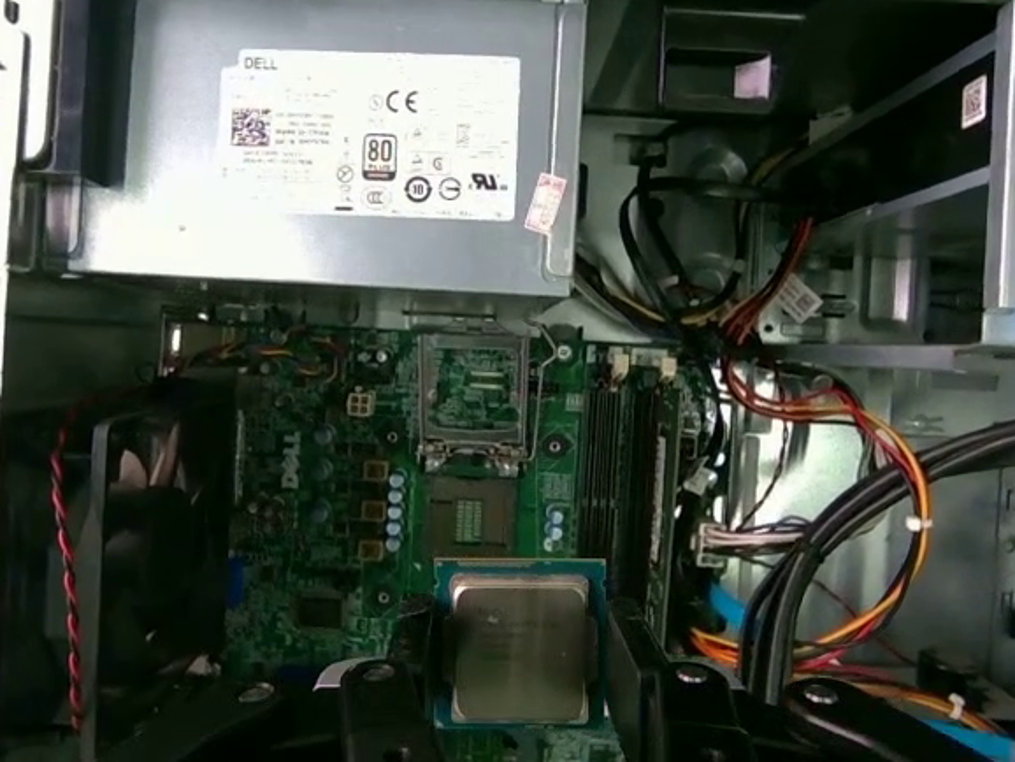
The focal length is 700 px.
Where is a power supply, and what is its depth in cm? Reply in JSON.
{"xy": [325, 130], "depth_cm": 18.0}
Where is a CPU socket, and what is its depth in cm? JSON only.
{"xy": [485, 522], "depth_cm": 31.9}
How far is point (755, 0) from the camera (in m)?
0.175
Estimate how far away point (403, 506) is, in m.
0.320
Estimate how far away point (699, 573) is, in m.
0.301
